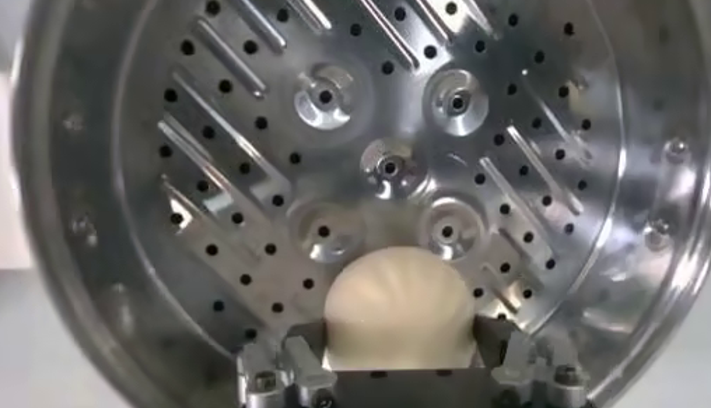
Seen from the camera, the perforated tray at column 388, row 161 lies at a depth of 10.1 in.
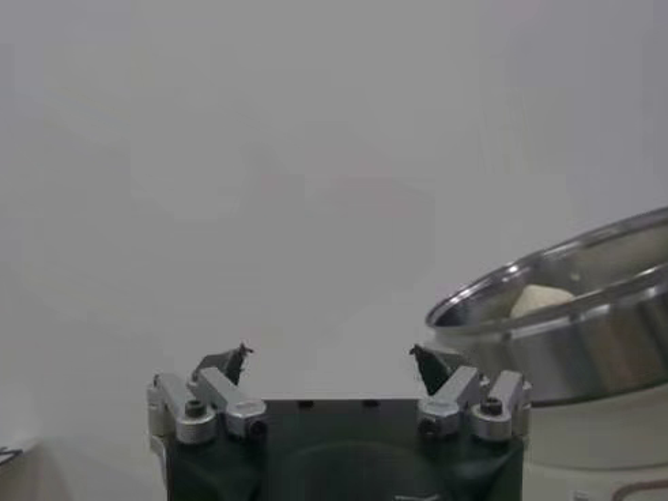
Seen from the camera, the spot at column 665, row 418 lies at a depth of 12.9 in.
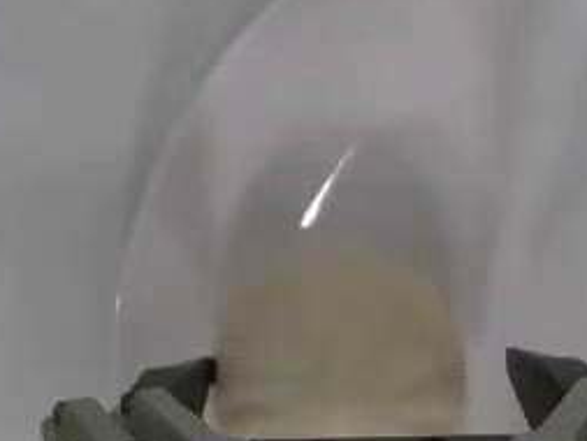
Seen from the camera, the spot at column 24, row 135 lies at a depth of 10.5 in.
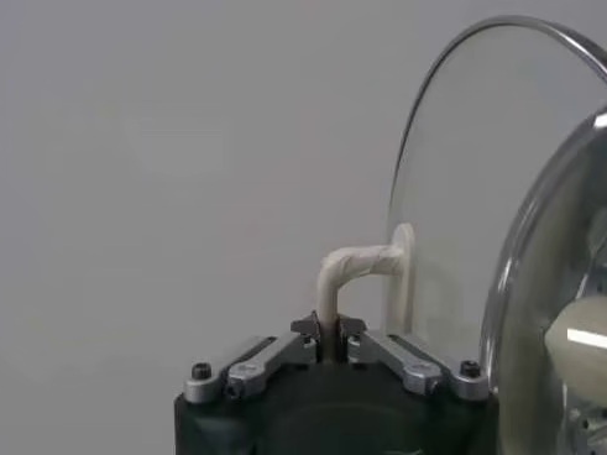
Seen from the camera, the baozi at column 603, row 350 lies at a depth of 10.2 in.
